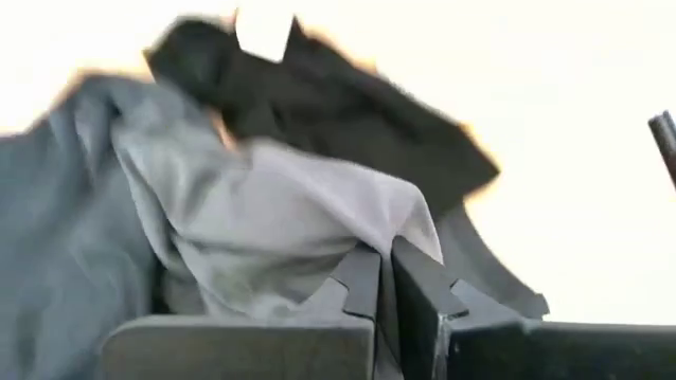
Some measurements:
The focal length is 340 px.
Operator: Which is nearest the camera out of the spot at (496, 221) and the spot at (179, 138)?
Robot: spot at (179, 138)
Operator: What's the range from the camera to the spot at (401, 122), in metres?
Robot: 0.277
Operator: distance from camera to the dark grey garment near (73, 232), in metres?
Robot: 0.194
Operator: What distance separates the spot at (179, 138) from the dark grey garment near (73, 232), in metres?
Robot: 0.080
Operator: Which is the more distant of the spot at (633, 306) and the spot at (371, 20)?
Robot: spot at (371, 20)
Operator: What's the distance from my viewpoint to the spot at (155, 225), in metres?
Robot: 0.172
